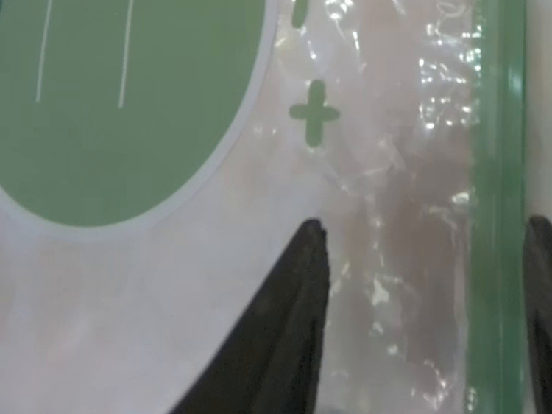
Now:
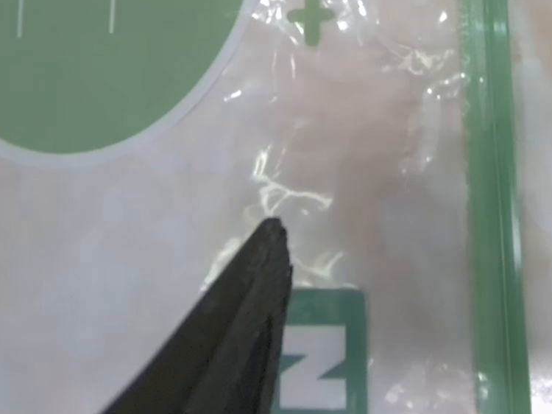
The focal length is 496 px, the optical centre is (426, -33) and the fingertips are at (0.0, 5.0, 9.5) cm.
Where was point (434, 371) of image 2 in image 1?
out of view
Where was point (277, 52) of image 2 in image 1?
[278, 148]
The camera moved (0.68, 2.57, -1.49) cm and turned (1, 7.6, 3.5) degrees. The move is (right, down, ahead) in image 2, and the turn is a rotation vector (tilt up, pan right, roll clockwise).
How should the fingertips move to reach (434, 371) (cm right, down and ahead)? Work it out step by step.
Match in image 1: out of view, so can't triangulate
Depth ~ 11.4 cm
Right of the camera ~ 0.2 cm
Down from the camera ~ 8.7 cm
Offset = (right, down, depth) - fingertips = (0.2, 8.7, 11.4) - (0.0, 5.0, 9.5) = (0.2, 3.7, 1.9) cm
Between the fingers? no
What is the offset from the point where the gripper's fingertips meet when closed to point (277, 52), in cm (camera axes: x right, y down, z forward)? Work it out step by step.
Match in image 1: (278, 148)
Lens distortion: small
With the camera's turn undone = (278, 148) rotated by (-1, -7.6, -3.5) degrees = (214, 178)
Parallax in y = 178 - 52 = 126 px
Pixels from centre = 178 - (-33) = 211 px
Depth = (focal length * move down - pixels from centre * move ahead) / parallax = (496 * 2.57 - 211 * (-1.49)) / 126 = (1274.72 - (-314.39)) / 126 = 1589.11 / 126 = 12.6 cm
Right of the camera ~ -3.8 cm
Down from the camera ~ 2.0 cm
Offset = (right, down, depth) - fingertips = (-3.8, 2.0, 12.6) - (0.0, 5.0, 9.5) = (-3.8, -3.0, 3.1) cm
Between the fingers? no
